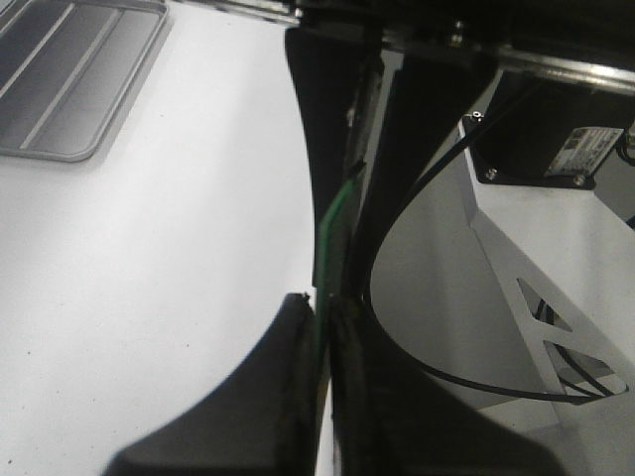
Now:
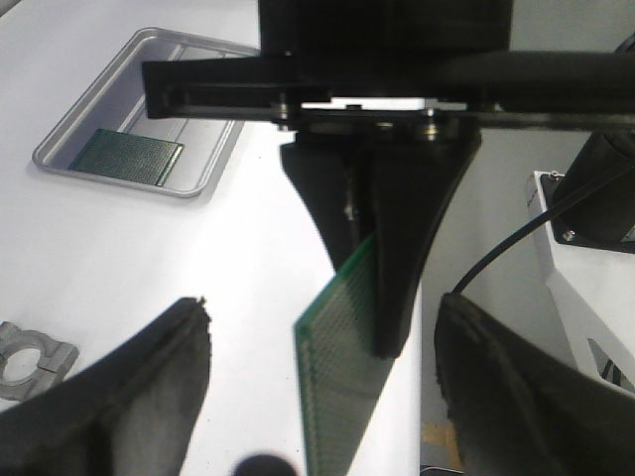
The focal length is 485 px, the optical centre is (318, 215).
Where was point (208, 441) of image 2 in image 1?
[94, 422]
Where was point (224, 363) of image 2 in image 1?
[115, 335]
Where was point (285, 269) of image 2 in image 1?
[188, 229]
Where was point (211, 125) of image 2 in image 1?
[106, 84]
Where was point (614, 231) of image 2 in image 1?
[536, 166]
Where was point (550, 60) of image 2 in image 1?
moved
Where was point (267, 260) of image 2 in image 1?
[168, 221]
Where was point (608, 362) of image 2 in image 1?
[540, 302]
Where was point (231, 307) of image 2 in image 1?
[125, 275]
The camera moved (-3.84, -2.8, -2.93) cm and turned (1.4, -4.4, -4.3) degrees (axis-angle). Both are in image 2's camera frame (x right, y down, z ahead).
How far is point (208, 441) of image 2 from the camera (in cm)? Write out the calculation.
In image 1: (94, 422)
Lens distortion: small
Without the rotation = (94, 422) rotated by (-1.4, 4.4, 4.3) degrees = (121, 413)
Shift in x = 121 - 208 = -87 px
Pixels from centre = 121 - 318 = -197 px
Depth = (focal length * move right - pixels from centre * move ahead) / shift = (485 * (-3.84) - (-197) * (-2.93)) / (-87) = (-1862.4 - 577.21) / (-87) = -2439.61 / (-87) = 28.0 cm
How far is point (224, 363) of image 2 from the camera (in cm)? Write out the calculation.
In image 1: (115, 335)
Lens distortion: small
Without the rotation = (115, 335) rotated by (-1.4, 4.4, 4.3) degrees = (148, 330)
Shift in x = 148 - 224 = -76 px
Pixels from centre = 148 - 318 = -170 px
Depth = (focal length * move right - pixels from centre * move ahead) / shift = (485 * (-3.84) - (-170) * (-2.93)) / (-76) = (-1862.4 - 498.1) / (-76) = -2360.5 / (-76) = 31.1 cm
